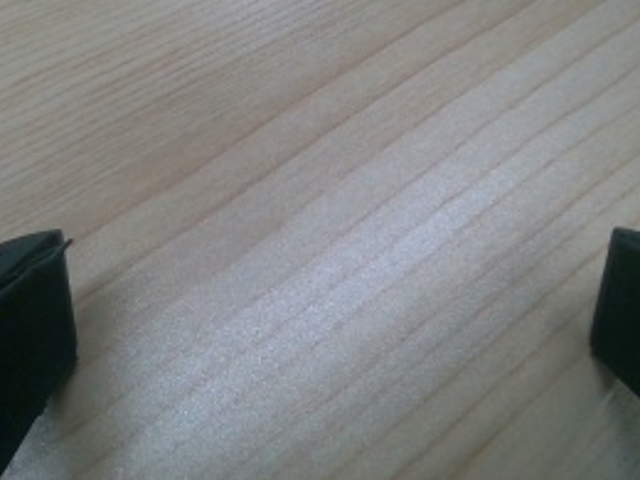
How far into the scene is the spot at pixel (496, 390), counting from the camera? Roughly 97 mm.
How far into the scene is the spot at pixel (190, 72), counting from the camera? Roughly 120 mm.
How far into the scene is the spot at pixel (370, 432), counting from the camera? Roughly 92 mm.
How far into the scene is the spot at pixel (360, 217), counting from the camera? Roughly 108 mm.
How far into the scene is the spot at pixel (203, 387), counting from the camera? Roughly 93 mm.
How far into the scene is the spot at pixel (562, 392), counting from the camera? Roughly 98 mm.
